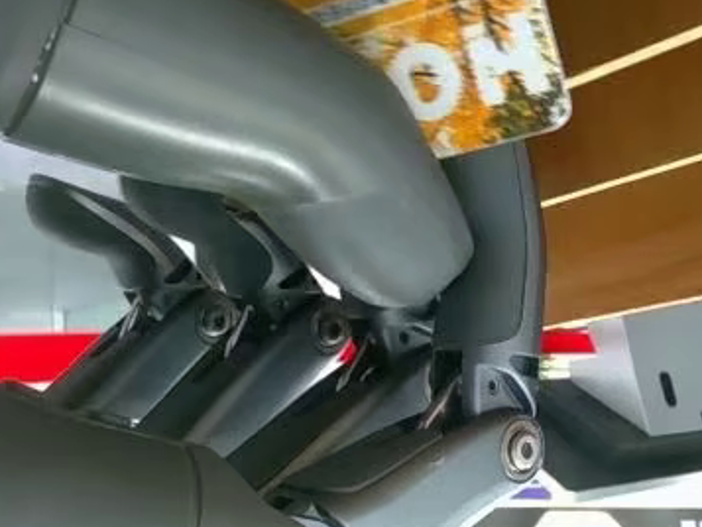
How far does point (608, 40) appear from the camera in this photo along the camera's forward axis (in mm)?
116

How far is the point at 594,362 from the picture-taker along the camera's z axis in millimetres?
1208

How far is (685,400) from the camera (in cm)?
110.7

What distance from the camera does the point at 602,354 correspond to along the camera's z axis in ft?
3.888

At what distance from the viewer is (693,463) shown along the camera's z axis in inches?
42.23

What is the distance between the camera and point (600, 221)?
0.167m

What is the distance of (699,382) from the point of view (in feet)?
3.679

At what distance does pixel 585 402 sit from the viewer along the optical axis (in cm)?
117.9

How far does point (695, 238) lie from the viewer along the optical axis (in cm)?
15.1
